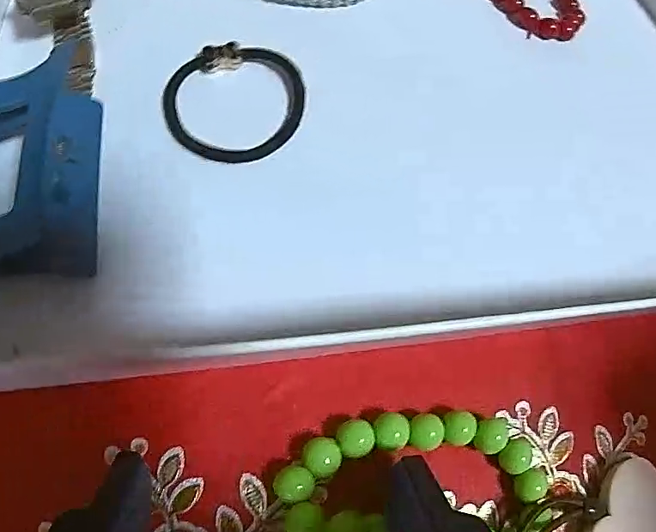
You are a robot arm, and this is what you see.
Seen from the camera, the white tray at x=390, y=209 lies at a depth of 6 inches.
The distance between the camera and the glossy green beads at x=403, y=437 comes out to 5 inches.
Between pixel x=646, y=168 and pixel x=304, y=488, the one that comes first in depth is pixel x=304, y=488.
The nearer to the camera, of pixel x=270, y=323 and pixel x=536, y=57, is pixel x=270, y=323.
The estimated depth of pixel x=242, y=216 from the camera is 6 inches.
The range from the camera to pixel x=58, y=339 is 5 inches.
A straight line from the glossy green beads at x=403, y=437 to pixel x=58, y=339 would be 4 inches long.
